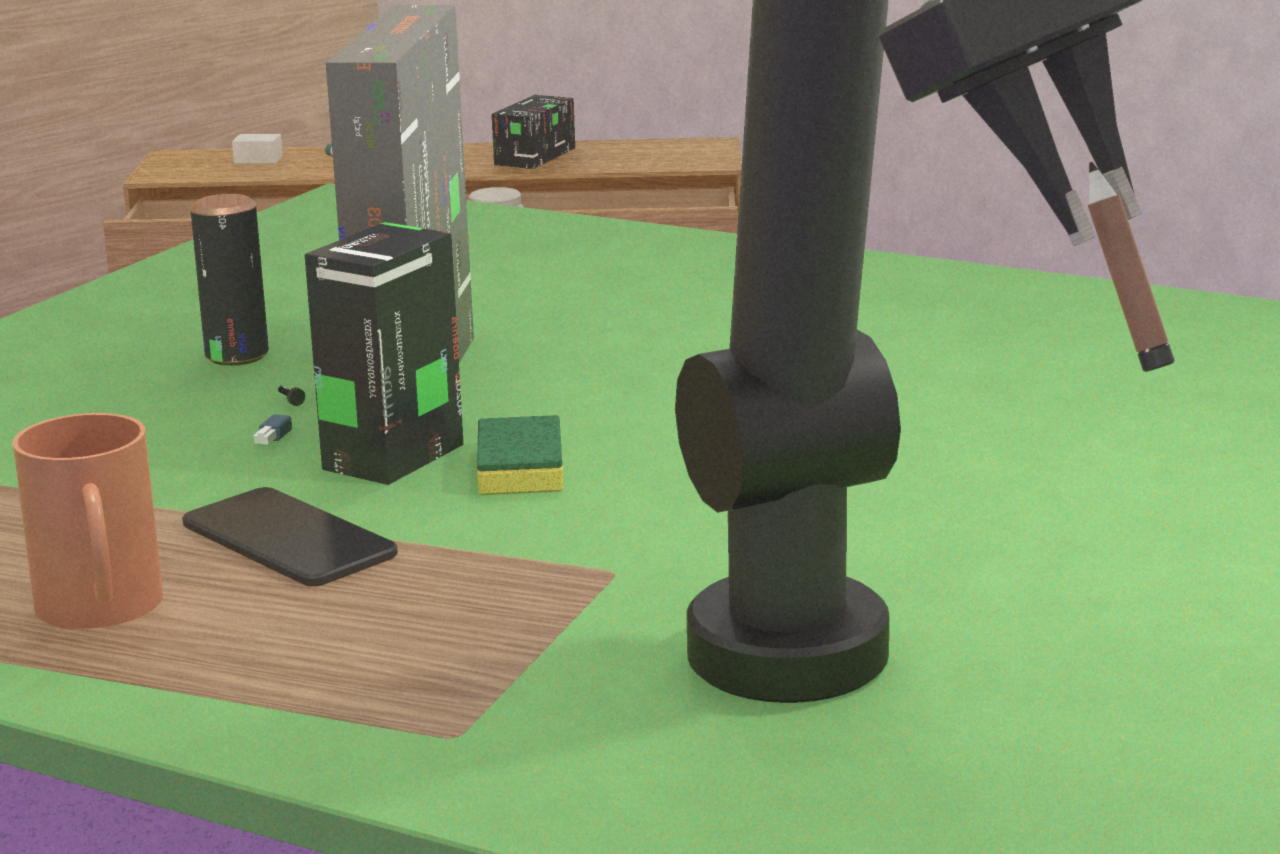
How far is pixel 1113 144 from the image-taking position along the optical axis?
1.048m

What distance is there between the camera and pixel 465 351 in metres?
1.983

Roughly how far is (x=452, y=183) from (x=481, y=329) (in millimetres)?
166

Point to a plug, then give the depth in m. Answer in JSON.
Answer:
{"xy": [273, 429], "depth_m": 1.801}

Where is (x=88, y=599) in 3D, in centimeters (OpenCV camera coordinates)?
(-34.6, 10.8, 149.8)

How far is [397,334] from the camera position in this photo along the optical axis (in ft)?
5.556

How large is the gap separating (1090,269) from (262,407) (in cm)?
246.1

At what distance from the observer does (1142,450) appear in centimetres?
173.8

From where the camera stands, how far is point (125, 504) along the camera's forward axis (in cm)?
149.0

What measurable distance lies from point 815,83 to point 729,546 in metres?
0.298

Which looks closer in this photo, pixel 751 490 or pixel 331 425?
pixel 751 490

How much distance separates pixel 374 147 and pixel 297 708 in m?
0.507

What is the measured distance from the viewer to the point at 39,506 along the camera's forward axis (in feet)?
4.861

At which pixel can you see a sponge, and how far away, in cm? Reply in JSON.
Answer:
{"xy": [519, 455], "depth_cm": 169.7}

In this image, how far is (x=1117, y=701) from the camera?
1.375 meters

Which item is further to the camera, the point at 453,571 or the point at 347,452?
the point at 347,452

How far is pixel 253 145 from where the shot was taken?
11.114 feet

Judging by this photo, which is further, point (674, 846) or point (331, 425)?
point (331, 425)

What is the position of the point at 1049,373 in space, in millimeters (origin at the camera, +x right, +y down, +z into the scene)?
(325, -42, 1897)
